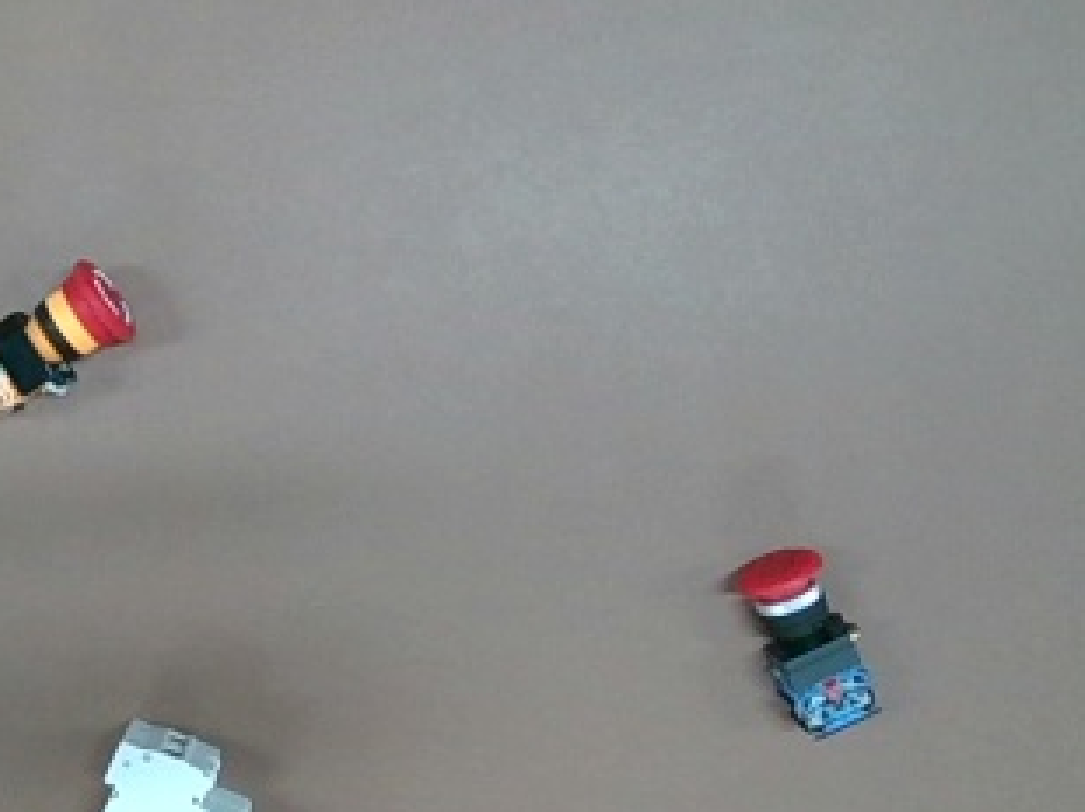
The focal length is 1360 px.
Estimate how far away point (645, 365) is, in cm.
59.2
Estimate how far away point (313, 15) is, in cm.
56.8
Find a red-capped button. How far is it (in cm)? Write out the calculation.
Location: (775, 575)
Opposite edges: (744, 593), (819, 556)
Size in pixels = sqrt((819 - 744)^2 + (593 - 556)^2) = 84 px
True size ≈ 3.6 cm
Distance = focal length * true size / size in pixels = 1360 * 3.6 / 84 = 58.3 cm
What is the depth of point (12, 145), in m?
0.575
